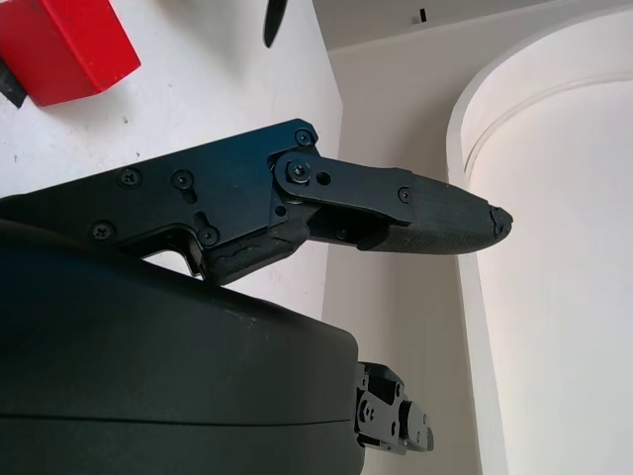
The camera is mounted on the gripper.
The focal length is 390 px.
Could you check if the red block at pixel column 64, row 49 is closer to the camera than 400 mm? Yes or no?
Yes
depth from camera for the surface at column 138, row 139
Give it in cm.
Approx. 30.5 cm
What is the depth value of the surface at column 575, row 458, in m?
Approx. 0.608 m
